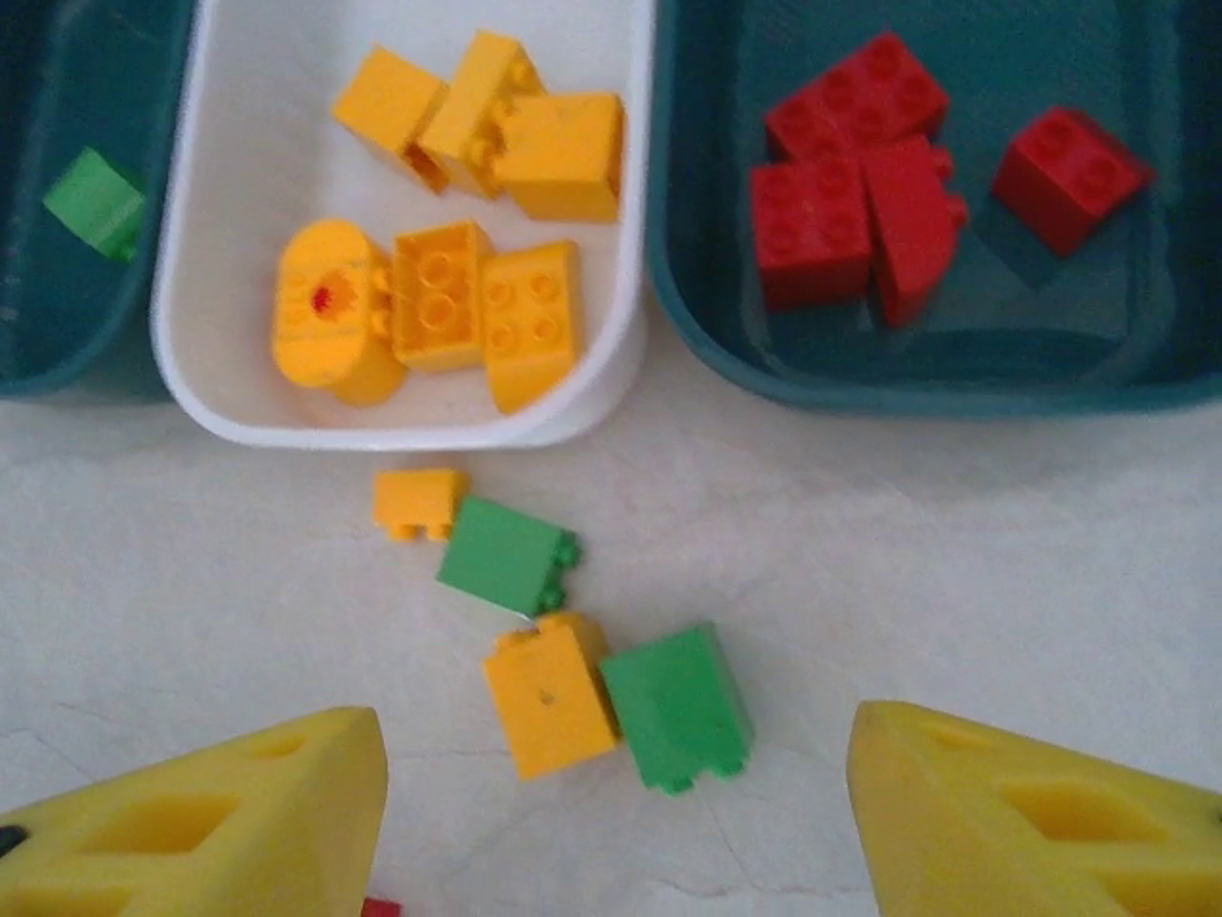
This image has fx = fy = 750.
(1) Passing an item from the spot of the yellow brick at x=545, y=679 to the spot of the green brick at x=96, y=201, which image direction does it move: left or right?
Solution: left
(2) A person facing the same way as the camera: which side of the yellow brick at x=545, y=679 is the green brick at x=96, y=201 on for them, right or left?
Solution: left
